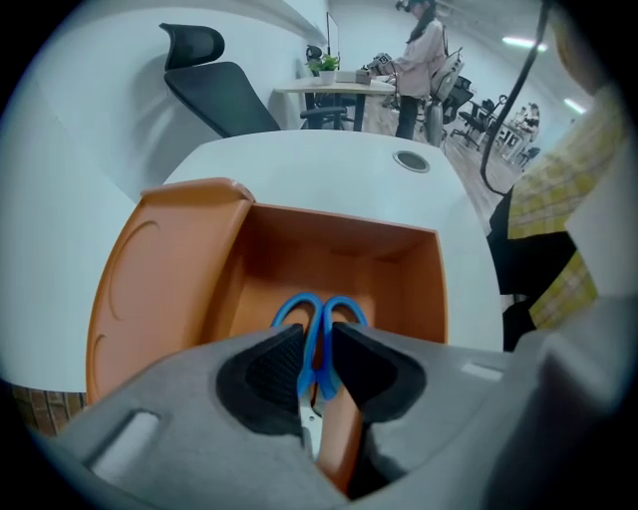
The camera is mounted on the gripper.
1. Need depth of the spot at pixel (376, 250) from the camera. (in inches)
4.6 inches
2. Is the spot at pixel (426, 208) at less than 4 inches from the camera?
No
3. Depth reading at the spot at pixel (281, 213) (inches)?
3.8 inches
